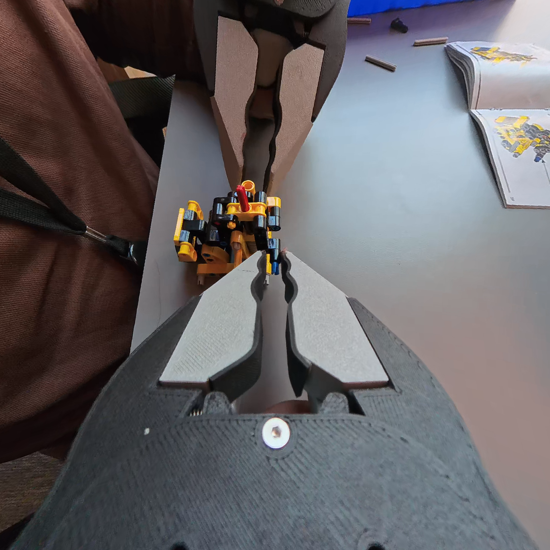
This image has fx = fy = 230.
The booklet seen at (512, 149) lies at a distance from the spot at pixel (92, 304) of about 15.0 inches.
The spot at pixel (483, 255) lies at a distance from the spot at pixel (204, 200) of about 8.9 inches.
The spot at pixel (507, 487) lies at a distance from the spot at pixel (325, 189) of about 8.6 inches.
The spot at pixel (439, 278) lies at a distance from the spot at pixel (141, 201) of about 10.3 inches.
From where the picture was taken, the booklet seen at (512, 149) is about 8.1 inches away.
From the look of it, the spot at pixel (507, 487) is 4.8 inches from the camera.
From where the picture was taken, the spot at pixel (439, 278) is about 6.6 inches away.
